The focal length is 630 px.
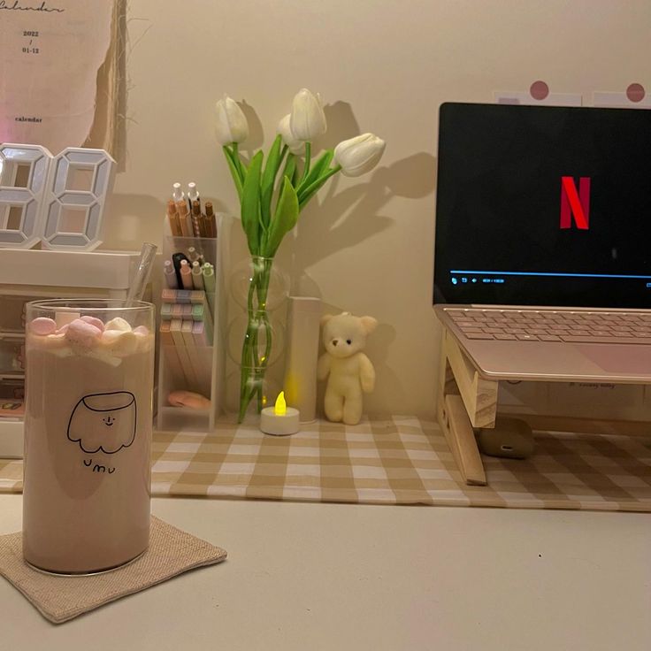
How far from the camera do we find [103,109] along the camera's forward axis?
1.00 meters

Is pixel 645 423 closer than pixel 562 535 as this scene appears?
No

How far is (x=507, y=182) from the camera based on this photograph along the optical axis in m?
0.91

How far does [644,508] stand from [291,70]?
80 cm

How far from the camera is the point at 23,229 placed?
80 cm

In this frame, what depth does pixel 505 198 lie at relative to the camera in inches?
35.6

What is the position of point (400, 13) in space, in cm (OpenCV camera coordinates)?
(12, -50, 102)

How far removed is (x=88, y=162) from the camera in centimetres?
84

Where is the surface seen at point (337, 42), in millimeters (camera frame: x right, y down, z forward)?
(19, -456, 1015)

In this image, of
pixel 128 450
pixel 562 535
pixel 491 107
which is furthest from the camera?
pixel 491 107

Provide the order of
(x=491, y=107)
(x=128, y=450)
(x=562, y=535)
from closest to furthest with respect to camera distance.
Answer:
(x=128, y=450)
(x=562, y=535)
(x=491, y=107)

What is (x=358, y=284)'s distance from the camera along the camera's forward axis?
105 cm

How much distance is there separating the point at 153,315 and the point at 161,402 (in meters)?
0.42

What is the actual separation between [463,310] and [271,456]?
0.33 metres

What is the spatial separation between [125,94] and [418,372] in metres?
0.66

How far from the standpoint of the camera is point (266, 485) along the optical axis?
683 millimetres

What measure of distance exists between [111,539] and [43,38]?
2.81 feet

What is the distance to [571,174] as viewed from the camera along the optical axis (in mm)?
905

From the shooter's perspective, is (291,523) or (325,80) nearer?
(291,523)

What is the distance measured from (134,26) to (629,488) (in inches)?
38.5

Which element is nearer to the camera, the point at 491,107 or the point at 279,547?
the point at 279,547

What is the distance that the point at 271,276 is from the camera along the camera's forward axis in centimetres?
98

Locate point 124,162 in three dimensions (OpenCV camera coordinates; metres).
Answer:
(-0.33, -0.27, 1.02)
